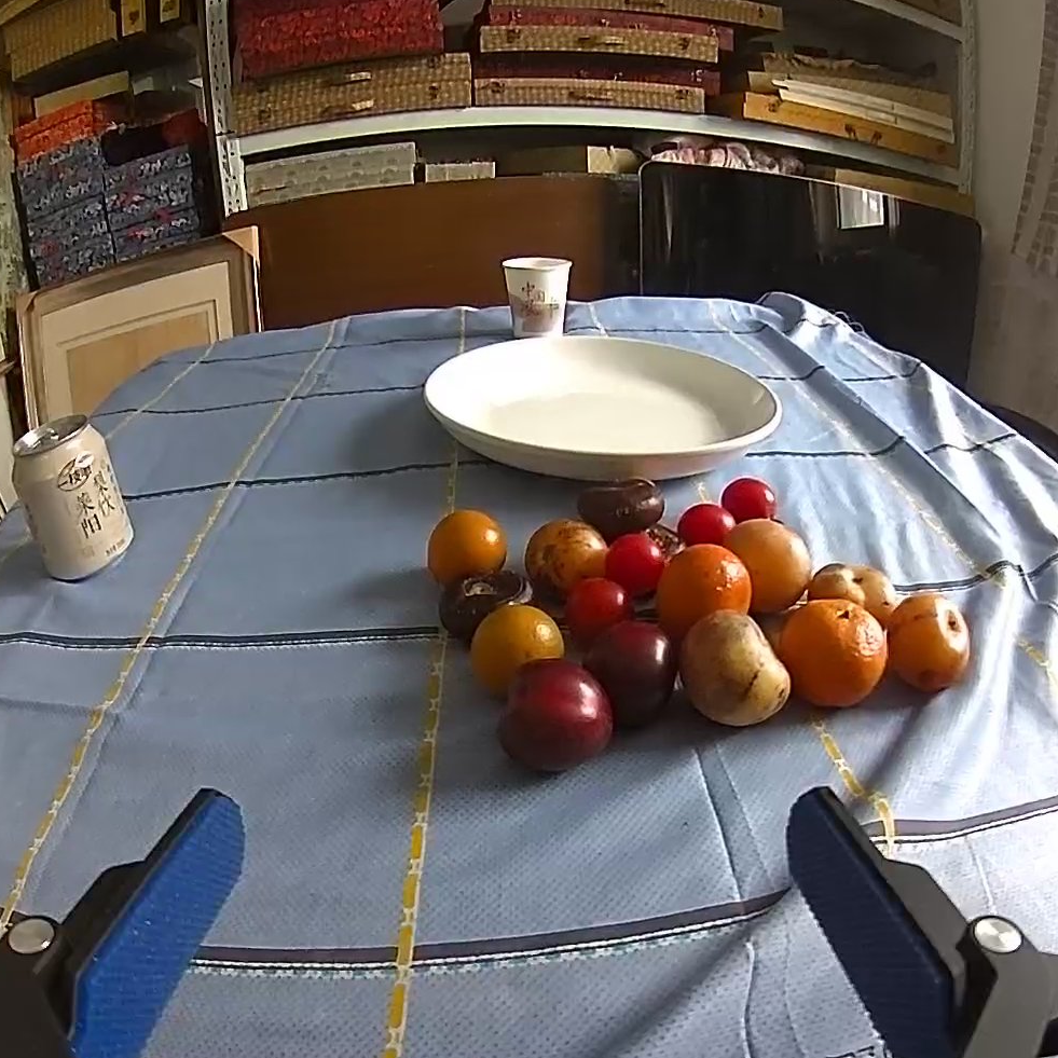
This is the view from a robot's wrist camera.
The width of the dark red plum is 41 millimetres.
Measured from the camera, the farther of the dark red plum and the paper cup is the paper cup.
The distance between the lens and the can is 325 millimetres.
